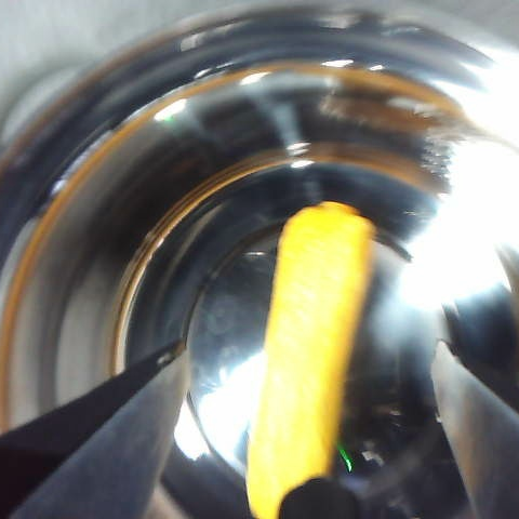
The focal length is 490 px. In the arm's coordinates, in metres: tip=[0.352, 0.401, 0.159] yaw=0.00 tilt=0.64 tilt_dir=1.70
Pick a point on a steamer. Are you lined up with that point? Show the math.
Steamer: pixel (85, 216)
Where the gripper would land if lowered straight down: (323, 363)
Error right in the image ~ -0.095 m
Error up in the image ~ 0.055 m
Image right, in the arm's axes = (cos(yaw), sin(yaw)) = (cos(0.00), sin(0.00)) = (1.000, 0.000)
Image up, in the arm's axes = (-sin(yaw), cos(yaw)) = (0.000, 1.000)
Move = error right * image right + error up * image up = -0.095 * (1.000, 0.000) + 0.055 * (0.000, 1.000) = (-0.095, 0.055) m
Target = tip + move = (0.352, 0.401) + (-0.095, 0.055) = (0.257, 0.456) m
Length of the move = sqrt((-0.095)**2 + 0.055**2) = 0.110 m
Lined up (within 0.02 m)? 0.110 >= 0.02, so no
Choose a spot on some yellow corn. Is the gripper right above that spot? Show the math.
Yellow corn: pixel (313, 324)
Where the gripper would land if lowered straight down: (323, 363)
Error right in the image ~ -0.005 m
Error up in the image ~ 0.015 m
Image right, in the arm's axes = (cos(yaw), sin(yaw)) = (cos(0.00), sin(0.00)) = (1.000, 0.000)
Image up, in the arm's axes = (-sin(yaw), cos(yaw)) = (0.000, 1.000)
Move = error right * image right + error up * image up = -0.005 * (1.000, 0.000) + 0.015 * (0.000, 1.000) = (-0.005, 0.015) m
Target = tip + move = (0.352, 0.401) + (-0.005, 0.015) = (0.347, 0.416) m
Length of the move = sqrt((-0.005)**2 + 0.015**2) = 0.016 m
Lined up (within 0.02 m)? 0.016 < 0.02, so yes
